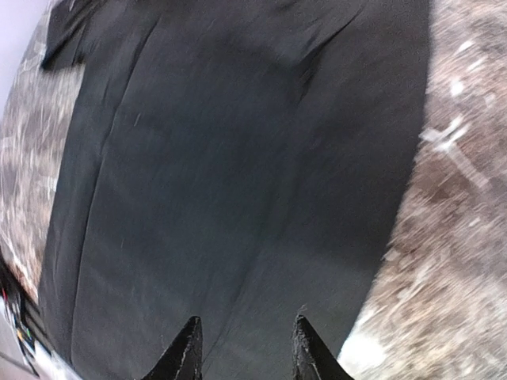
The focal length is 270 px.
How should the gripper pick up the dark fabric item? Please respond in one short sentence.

Pinch a fold of the fabric gently between the fingers and lift it slowly.

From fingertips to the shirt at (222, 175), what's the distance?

130 millimeters

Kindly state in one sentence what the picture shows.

The picture shows a dark garment, resembling a shirt, spread out on a mottled surface, with the dark tips of a gripper at the bottom edge.

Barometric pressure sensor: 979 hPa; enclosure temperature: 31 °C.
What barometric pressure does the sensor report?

979 hPa

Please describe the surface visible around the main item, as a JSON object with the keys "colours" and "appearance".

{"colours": ["brown", "grey", "white"], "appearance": "mottled"}

